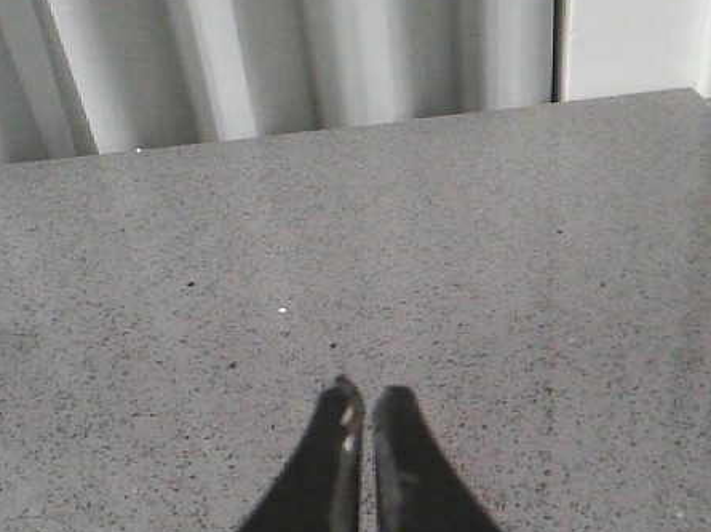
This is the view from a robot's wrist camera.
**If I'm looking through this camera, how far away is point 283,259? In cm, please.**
I'd estimate 54.0 cm.

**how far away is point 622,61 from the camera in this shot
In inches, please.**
I'd say 26.0 in.

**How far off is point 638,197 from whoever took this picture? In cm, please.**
Estimated at 55.2 cm.

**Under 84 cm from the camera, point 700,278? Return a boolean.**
true

